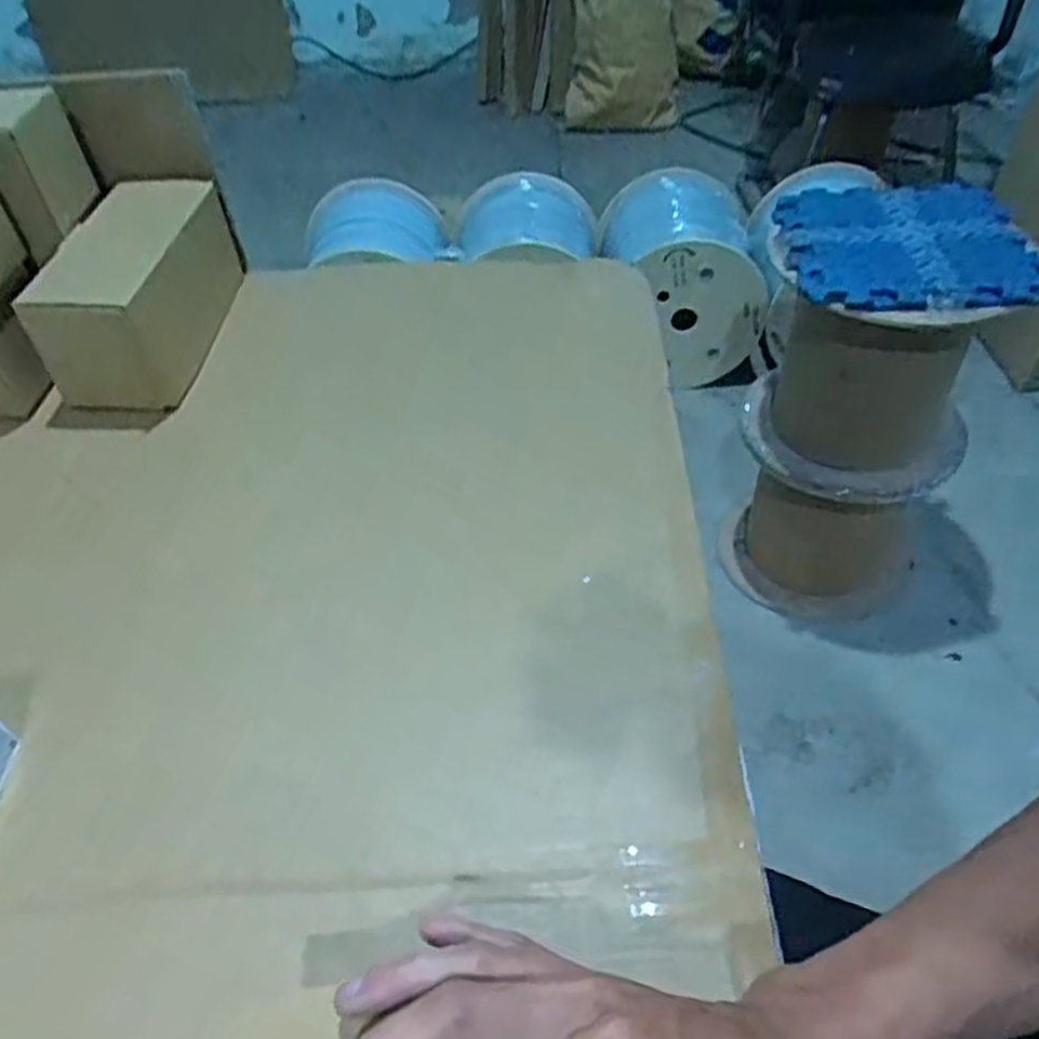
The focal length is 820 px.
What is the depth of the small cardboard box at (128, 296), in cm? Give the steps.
Endpoints: (127, 181), (127, 410)
True span ~ 19.7 cm
Span in the image = 410 - 181 = 229 px
Distance = focal length * true span / span in the image = 820 * 19.7 / 229 = 70.5 cm
